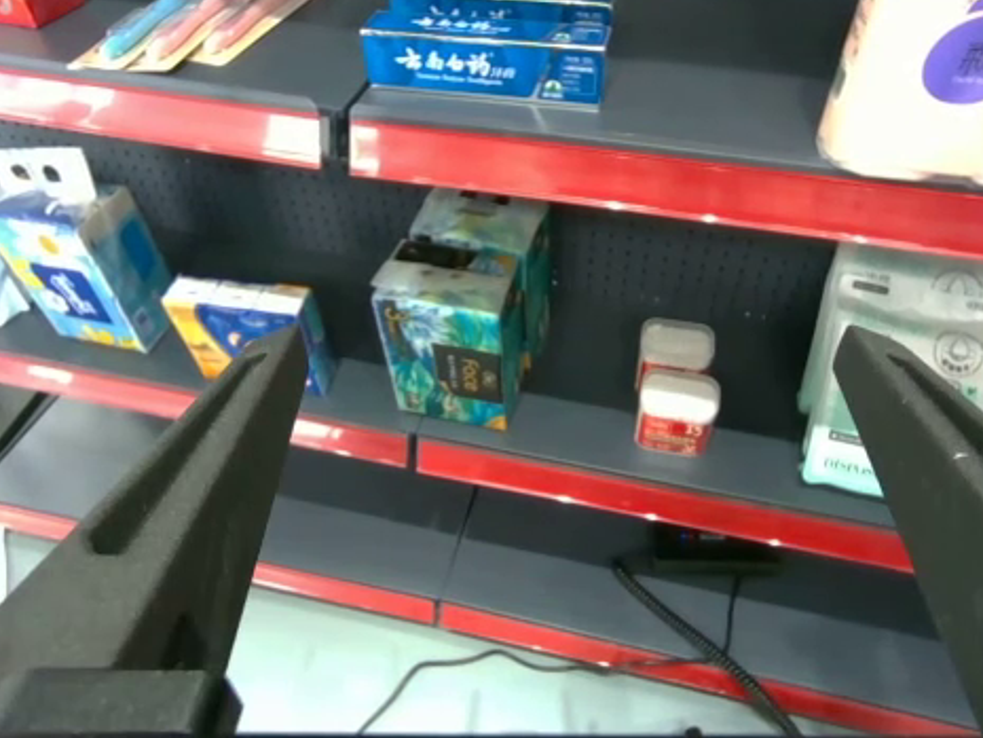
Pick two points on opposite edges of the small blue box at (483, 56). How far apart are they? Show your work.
Actual span ≈ 17.5 cm
Opposite edges: (365, 48), (603, 66)
Span in the image = √((603 − 365)² + (66 − 48)²) = 239 px
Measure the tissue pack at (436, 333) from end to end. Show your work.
Actual span ≈ 14.5 cm
Opposite edges: (380, 330), (521, 339)
Span in the image = √((521 − 380)² + (339 − 330)²) = 141 px
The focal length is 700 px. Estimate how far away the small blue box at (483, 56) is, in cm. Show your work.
Depth = focal length × actual span ÷ span in the image = 700 × 17.5 ÷ 239 = 51.3 cm
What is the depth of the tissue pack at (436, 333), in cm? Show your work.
Depth = focal length × actual span ÷ span in the image = 700 × 14.5 ÷ 141 = 72.0 cm
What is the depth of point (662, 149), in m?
0.47
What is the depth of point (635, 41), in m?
0.59
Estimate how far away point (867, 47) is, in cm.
41.7
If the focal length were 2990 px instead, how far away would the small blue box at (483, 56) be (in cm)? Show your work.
Depth = focal length × actual span ÷ span in the image = 2990 × 17.5 ÷ 239 = 218.9 cm
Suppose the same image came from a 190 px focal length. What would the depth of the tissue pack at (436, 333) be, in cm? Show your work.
Depth = focal length × actual span ÷ span in the image = 190 × 14.5 ÷ 141 = 19.5 cm
